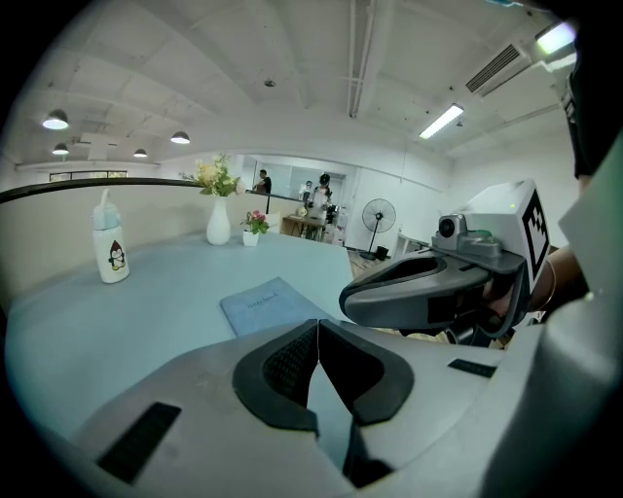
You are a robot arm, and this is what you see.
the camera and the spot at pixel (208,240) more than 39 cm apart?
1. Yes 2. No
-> 1
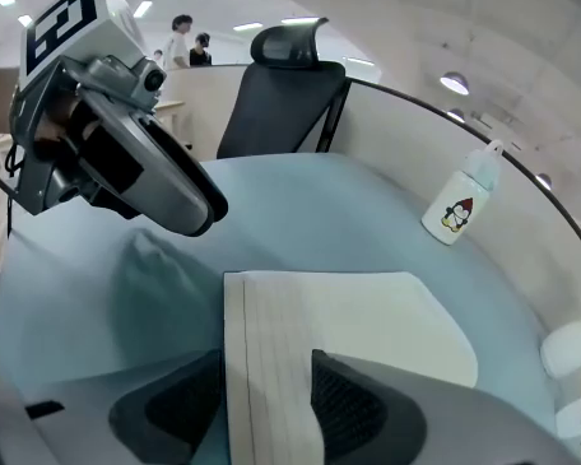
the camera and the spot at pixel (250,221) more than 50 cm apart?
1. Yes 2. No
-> 2
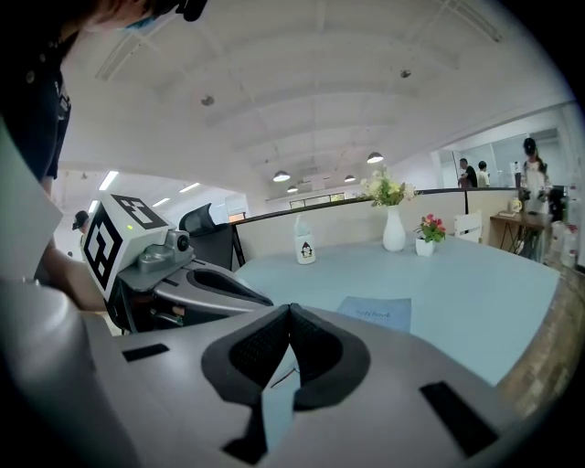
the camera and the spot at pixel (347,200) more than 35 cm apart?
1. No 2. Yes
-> 2
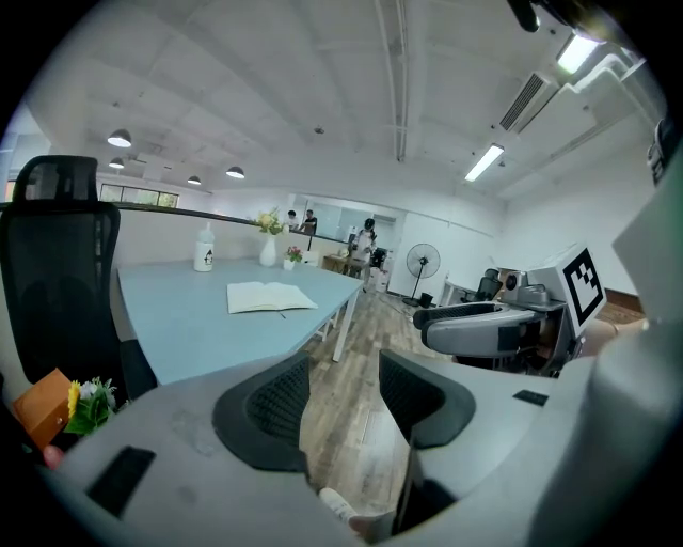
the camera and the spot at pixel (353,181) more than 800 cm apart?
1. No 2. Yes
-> 1
